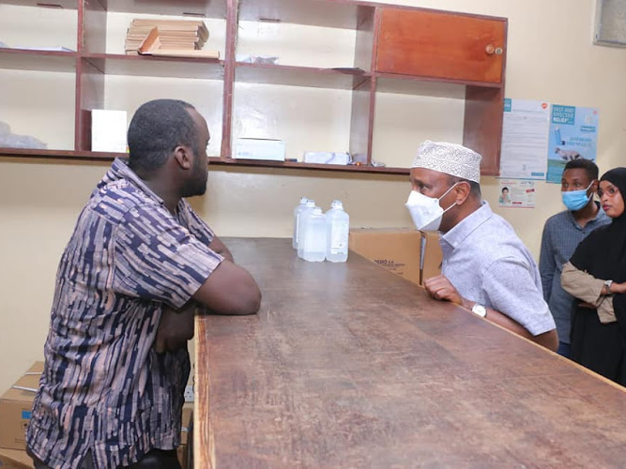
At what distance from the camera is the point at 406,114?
3.18 metres

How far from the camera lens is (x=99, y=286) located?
3.98ft

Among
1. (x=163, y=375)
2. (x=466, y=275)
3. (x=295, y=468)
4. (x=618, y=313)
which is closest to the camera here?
(x=295, y=468)

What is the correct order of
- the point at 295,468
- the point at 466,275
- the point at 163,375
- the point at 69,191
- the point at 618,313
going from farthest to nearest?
the point at 69,191, the point at 618,313, the point at 466,275, the point at 163,375, the point at 295,468

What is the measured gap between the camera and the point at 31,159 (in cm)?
285

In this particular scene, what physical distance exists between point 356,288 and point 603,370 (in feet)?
4.85

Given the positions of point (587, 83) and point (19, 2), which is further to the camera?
point (587, 83)

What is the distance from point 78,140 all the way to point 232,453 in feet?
7.39

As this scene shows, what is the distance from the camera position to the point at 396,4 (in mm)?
3010

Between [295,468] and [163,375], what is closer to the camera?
[295,468]

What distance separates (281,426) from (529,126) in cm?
301

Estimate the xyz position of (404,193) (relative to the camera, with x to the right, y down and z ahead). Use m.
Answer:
(0.53, -0.23, 3.17)

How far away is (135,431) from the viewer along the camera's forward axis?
1289 millimetres

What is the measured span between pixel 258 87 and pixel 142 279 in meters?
2.02

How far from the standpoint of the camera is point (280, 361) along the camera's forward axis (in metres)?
1.03

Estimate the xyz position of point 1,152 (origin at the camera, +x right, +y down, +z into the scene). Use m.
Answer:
(-1.46, -0.38, 2.63)

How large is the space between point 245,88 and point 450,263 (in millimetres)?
1735

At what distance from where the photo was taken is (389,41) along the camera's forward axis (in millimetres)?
2740

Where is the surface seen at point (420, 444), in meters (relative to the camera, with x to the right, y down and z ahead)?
(0.14, 0.27, 0.72)

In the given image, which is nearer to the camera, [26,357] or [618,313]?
[618,313]

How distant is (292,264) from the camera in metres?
2.14

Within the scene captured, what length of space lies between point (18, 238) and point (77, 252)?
6.40 feet

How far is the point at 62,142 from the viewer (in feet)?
9.41
